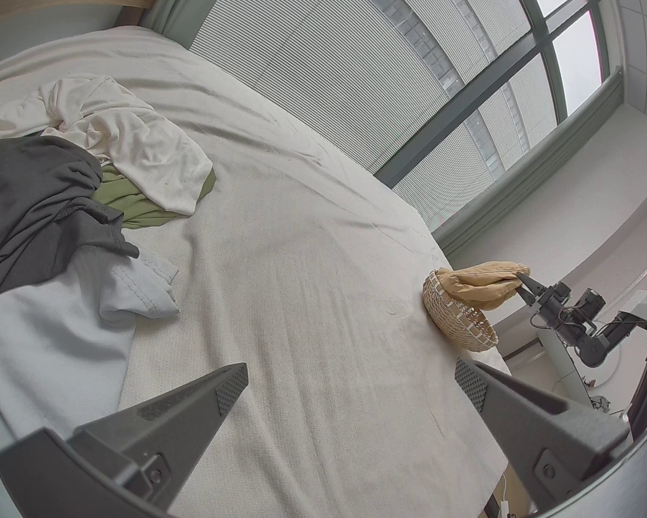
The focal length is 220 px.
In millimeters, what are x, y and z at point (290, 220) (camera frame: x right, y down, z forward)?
(-60, -71, 408)

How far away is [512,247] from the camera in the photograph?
5.014ft

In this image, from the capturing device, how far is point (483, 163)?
129.8cm

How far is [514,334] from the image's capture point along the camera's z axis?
5.649ft

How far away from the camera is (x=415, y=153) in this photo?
1.230 metres

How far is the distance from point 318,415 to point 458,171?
1.668 m

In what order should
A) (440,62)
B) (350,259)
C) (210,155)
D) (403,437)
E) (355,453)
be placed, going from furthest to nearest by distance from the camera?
(440,62) > (350,259) > (210,155) > (403,437) > (355,453)

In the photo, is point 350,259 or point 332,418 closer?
point 332,418

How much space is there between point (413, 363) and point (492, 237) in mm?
1905

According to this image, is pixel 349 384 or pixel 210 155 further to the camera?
pixel 210 155

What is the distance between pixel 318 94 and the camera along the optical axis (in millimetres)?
986

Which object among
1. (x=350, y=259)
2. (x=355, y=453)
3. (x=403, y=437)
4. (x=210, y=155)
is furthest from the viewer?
(x=350, y=259)

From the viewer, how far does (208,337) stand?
203 millimetres

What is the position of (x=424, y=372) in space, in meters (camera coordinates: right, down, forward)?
(0.193, 0.222, 0.380)

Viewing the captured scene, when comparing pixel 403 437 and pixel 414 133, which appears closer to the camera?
pixel 403 437

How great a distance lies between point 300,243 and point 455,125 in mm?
1331

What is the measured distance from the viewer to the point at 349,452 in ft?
0.671

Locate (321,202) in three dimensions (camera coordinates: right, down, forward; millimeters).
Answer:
(-7, -136, 529)

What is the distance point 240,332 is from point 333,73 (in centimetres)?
122.9

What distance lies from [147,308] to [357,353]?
269 mm

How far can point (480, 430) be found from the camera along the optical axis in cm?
35.9

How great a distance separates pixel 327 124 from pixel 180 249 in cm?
115.2

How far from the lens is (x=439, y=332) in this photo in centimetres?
51.3
